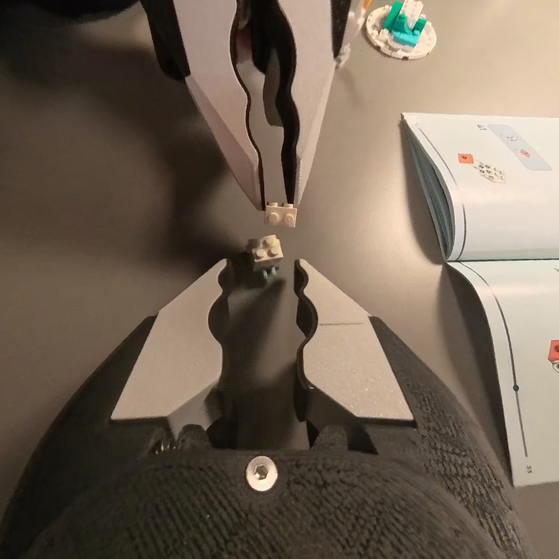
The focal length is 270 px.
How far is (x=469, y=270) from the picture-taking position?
171 millimetres

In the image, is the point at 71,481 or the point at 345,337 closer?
the point at 71,481

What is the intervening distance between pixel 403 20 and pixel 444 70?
0.178 feet

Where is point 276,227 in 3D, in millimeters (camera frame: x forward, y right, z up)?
(172, -3, 33)

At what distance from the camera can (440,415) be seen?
65mm

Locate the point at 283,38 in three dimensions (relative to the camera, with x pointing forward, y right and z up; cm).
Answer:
(12.4, 0.1, 10.7)

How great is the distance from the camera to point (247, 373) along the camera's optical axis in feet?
0.46

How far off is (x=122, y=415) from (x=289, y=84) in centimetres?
14.0

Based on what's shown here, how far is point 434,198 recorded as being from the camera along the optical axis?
0.623 feet

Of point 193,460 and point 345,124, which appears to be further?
point 345,124

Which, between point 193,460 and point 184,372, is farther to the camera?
point 184,372

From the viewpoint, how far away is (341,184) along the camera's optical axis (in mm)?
190

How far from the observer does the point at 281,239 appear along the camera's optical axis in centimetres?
16.9

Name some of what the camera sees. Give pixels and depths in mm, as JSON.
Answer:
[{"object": "grey tabletop", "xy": [81, 173], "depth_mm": 165}, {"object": "small white block", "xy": [264, 253], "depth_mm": 146}, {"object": "finished teal-and-white build", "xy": [405, 23], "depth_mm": 239}, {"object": "open manual", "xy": [499, 190], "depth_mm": 183}]

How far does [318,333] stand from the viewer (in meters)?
0.09

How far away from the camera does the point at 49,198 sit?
0.16 metres

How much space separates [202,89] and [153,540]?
14.4 cm

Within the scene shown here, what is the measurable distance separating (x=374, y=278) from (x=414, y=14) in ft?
0.78
